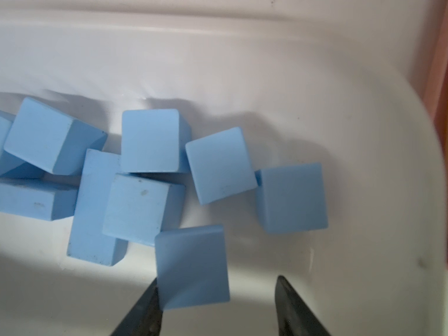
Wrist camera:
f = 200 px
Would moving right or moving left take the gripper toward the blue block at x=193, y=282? left
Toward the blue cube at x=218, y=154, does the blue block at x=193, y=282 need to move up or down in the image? up
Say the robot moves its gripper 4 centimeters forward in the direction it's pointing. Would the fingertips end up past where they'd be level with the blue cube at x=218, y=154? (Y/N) Y
